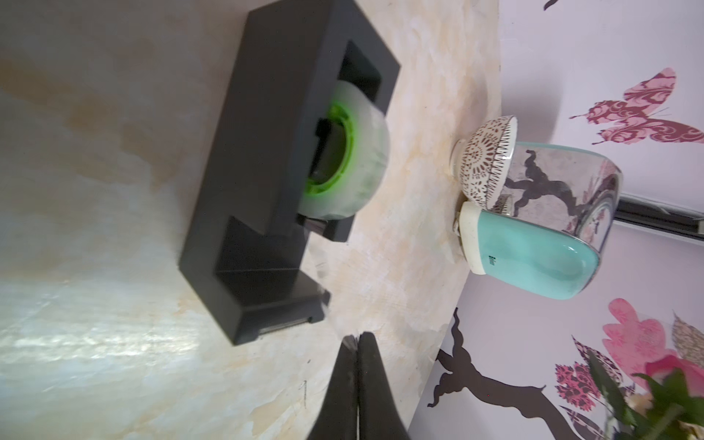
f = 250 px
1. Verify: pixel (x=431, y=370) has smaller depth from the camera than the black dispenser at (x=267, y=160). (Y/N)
N
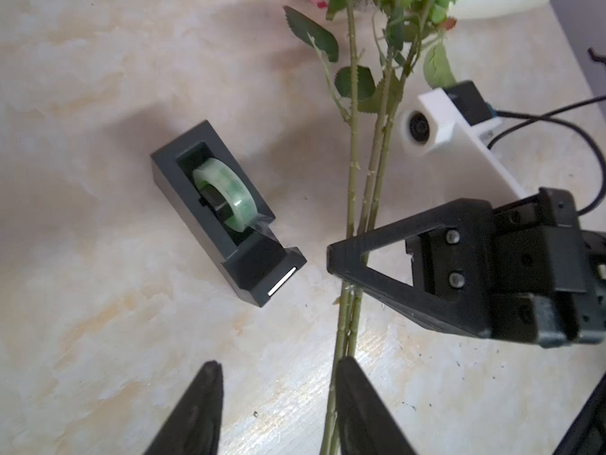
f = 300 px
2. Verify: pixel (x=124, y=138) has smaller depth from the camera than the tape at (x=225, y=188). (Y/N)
N
